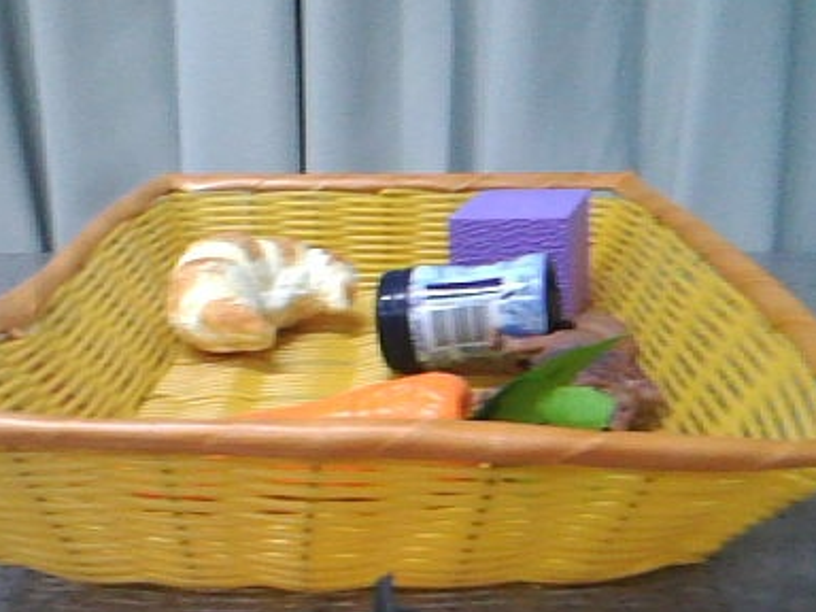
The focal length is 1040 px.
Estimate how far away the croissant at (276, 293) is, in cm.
52.8
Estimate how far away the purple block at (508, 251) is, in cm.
52.8
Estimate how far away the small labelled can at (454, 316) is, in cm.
46.0
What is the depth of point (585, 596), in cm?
31.9
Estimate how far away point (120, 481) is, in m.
0.269
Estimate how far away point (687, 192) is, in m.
0.733
